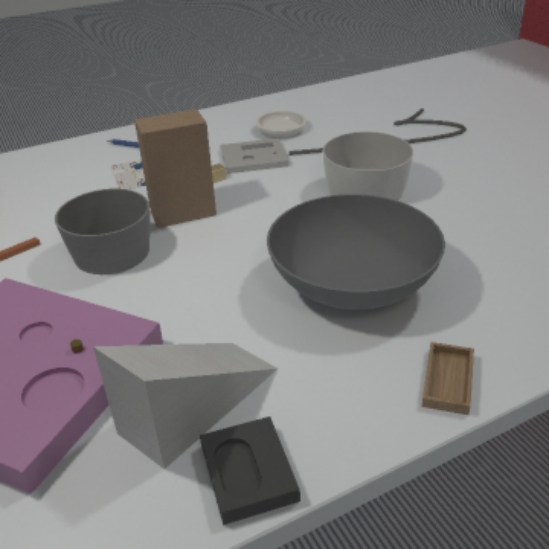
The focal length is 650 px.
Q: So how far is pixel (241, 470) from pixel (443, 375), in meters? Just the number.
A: 0.21
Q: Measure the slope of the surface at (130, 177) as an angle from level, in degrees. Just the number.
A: 0
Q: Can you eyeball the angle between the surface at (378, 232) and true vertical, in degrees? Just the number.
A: 43
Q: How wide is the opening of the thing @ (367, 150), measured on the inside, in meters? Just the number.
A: 0.12
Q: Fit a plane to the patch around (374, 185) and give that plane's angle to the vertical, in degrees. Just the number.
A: 6
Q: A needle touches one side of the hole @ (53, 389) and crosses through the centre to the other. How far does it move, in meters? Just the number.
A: 0.05
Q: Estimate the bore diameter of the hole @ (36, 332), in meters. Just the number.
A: 0.03
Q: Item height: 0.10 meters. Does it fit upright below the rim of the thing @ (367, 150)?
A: No
